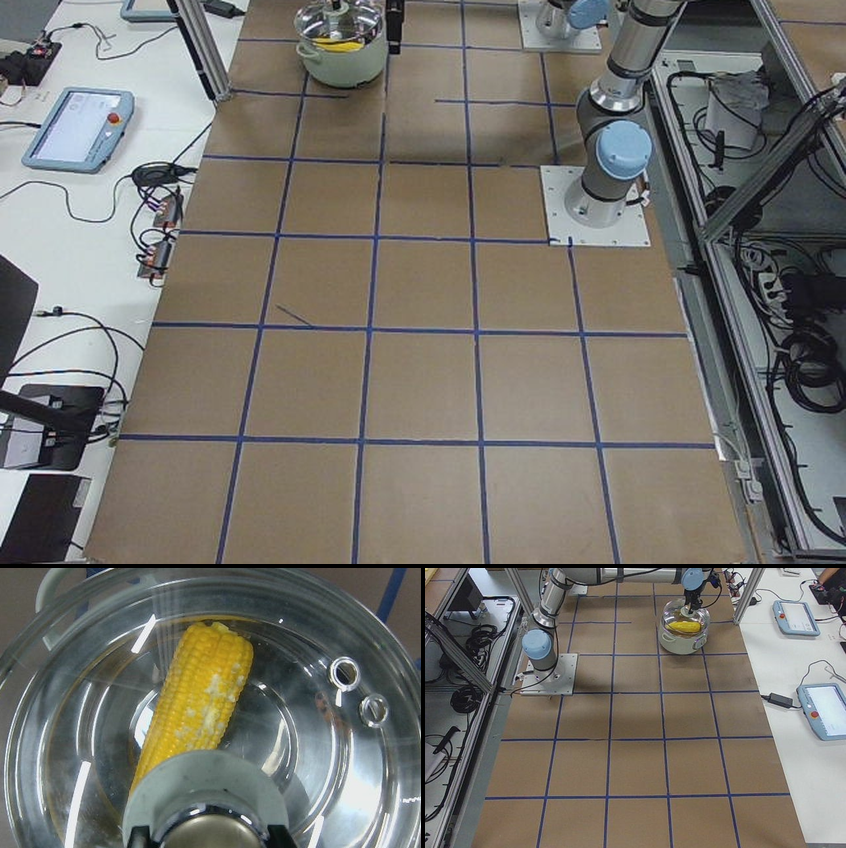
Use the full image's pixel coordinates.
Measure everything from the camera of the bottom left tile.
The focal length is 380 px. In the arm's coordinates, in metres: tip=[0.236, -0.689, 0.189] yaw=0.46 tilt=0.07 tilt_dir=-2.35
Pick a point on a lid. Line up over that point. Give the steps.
Lid: pixel (375, 783)
Going straight down, the gripper lands at: (207, 846)
Error right in the picture ≈ 0.096 m
Error up in the picture ≈ 0.004 m
Picture right, in the arm's axes = (cos(yaw), sin(yaw)) = (cos(0.46), sin(0.46)) = (0.896, 0.444)
Picture up, in the arm's axes = (-sin(yaw), cos(yaw)) = (-0.444, 0.896)
Move = error right × picture right + error up × picture up = 0.096 × (0.896, 0.444) + 0.004 × (-0.444, 0.896) = (0.084, 0.046) m
Goal = tip + move = (0.236, -0.689) + (0.084, 0.046) = (0.320, -0.643) m
Length of the move = √(0.084² + 0.046²) = 0.096 m
Lined up to begin with (within 0.02 m)? 0.096 ≥ 0.02, so no
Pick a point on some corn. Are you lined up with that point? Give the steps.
Corn: pixel (198, 700)
Going straight down, the gripper lands at: (207, 846)
Error right in the picture ≈ -0.005 m
Error up in the picture ≈ 0.051 m
Picture right, in the arm's axes = (cos(yaw), sin(yaw)) = (cos(0.46), sin(0.46)) = (0.896, 0.444)
Picture up, in the arm's axes = (-sin(yaw), cos(yaw)) = (-0.444, 0.896)
Move = error right × picture right + error up × picture up = -0.005 × (0.896, 0.444) + 0.051 × (-0.444, 0.896) = (-0.027, 0.043) m
Goal = tip + move = (0.236, -0.689) + (-0.027, 0.043) = (0.209, -0.646) m
Length of the move = √((-0.027)² + 0.043²) = 0.051 m
Lined up (within 0.02 m)? 0.051 ≥ 0.02, so no
